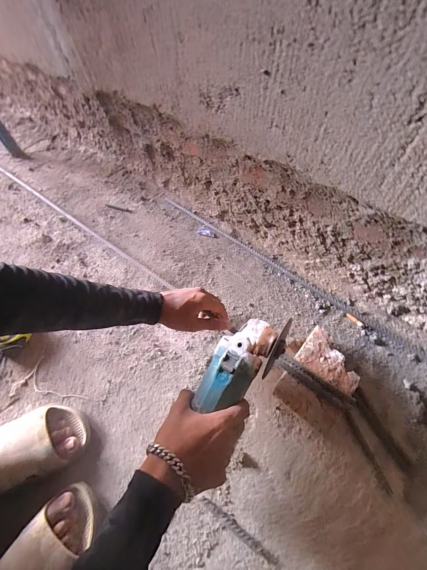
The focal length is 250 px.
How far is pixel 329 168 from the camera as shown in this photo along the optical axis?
0.366m

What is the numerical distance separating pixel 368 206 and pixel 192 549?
0.545m

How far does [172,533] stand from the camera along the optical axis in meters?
0.363

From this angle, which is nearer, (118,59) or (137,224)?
(118,59)

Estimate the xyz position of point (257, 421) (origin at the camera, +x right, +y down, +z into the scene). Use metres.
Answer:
(0.075, 0.229, 0.429)

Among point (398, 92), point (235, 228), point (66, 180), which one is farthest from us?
point (66, 180)

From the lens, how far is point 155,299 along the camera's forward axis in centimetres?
42.3

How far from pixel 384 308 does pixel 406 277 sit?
90 millimetres

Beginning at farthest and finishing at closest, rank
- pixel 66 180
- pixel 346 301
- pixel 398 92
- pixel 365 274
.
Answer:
pixel 66 180, pixel 346 301, pixel 365 274, pixel 398 92

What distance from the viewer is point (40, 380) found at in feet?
1.585

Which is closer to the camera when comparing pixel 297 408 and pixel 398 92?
pixel 398 92

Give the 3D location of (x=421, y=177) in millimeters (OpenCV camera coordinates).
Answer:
(246, -128, 301)

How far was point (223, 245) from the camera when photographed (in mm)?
626

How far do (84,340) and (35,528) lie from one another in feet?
0.912

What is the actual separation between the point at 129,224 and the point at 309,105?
1.624ft

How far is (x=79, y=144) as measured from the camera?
85.7cm

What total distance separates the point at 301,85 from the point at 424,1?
4.86 inches

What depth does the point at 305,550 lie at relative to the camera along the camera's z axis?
1.146ft

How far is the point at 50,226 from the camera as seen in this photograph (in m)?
0.686

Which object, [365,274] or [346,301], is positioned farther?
[346,301]

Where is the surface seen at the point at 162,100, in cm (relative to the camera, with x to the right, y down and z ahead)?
(-9.6, -34.7, 47.9)

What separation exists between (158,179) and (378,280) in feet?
1.928

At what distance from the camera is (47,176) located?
2.648ft
